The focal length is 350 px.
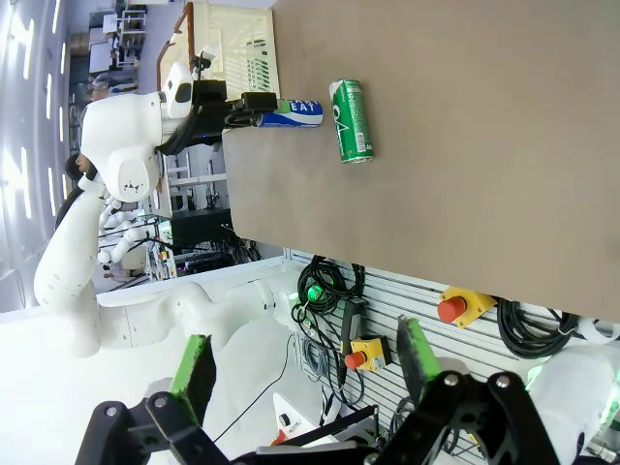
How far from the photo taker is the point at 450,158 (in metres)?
0.436

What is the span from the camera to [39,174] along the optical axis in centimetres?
397.1

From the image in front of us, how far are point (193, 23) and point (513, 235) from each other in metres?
0.705

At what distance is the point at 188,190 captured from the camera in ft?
14.113

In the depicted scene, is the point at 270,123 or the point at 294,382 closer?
the point at 270,123

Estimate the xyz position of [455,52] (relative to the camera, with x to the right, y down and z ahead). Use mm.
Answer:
(192, -243, 387)

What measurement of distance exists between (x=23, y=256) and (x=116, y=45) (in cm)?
473.8

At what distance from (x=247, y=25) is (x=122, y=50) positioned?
6935 millimetres

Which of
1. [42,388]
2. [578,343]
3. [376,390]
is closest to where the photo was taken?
[578,343]

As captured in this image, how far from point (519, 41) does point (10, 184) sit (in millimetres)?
4526

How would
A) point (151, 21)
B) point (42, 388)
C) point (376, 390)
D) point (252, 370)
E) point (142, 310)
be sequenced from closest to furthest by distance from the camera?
point (142, 310) < point (376, 390) < point (42, 388) < point (252, 370) < point (151, 21)

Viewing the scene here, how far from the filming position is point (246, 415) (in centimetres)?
199.1

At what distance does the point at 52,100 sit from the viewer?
15.109 ft

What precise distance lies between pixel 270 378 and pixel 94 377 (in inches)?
41.71

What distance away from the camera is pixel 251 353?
1945 millimetres

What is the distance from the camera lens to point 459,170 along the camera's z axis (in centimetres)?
42.9

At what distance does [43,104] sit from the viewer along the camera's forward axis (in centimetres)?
409.5

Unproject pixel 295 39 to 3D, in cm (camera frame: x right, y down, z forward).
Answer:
(-2.9, -42.3, 66.3)

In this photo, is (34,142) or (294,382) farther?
(34,142)

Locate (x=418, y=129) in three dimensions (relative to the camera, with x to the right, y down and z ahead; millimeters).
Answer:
(156, -157, 472)

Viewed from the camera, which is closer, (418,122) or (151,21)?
(418,122)

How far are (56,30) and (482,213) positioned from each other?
284.29 inches

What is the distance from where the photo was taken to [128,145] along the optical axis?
45.4 cm
